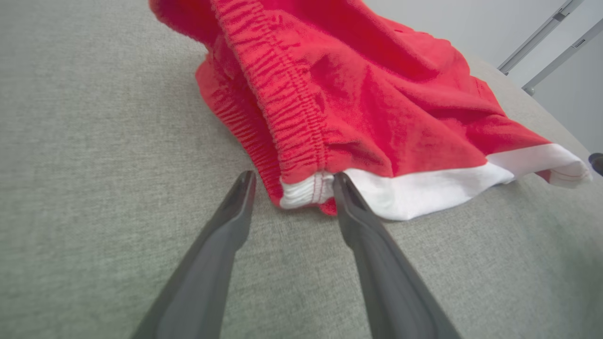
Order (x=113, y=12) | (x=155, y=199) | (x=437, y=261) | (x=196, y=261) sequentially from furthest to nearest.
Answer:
(x=113, y=12) → (x=437, y=261) → (x=155, y=199) → (x=196, y=261)

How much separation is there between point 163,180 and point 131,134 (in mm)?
34

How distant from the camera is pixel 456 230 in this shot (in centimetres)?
15.6

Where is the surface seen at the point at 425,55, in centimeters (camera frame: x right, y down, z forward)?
(9.6, -8.3, 17.0)

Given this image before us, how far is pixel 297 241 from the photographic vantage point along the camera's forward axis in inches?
4.61

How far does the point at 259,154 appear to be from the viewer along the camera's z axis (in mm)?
120

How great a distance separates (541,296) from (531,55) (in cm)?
120.2

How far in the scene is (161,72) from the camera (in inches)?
6.00

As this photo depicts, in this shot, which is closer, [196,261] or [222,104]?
[196,261]

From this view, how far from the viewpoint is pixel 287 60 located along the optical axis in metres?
0.086

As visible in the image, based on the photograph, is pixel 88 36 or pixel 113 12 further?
pixel 113 12

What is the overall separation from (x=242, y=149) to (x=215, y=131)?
0.020 m

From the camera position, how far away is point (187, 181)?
11.5cm

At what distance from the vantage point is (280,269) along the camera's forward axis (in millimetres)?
108

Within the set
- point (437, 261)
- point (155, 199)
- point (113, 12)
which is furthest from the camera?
point (113, 12)

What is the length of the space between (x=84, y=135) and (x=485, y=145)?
279 mm

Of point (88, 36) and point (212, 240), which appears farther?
point (88, 36)

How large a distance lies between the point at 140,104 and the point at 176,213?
7.4 centimetres

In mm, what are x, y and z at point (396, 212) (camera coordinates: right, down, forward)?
(59, 29, 138)

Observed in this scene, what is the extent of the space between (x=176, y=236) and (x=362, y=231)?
8.1 cm

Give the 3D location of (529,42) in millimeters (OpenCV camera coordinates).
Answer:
(921, -493, 852)

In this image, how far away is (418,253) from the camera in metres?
0.137

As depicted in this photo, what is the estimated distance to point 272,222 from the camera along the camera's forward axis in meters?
0.118
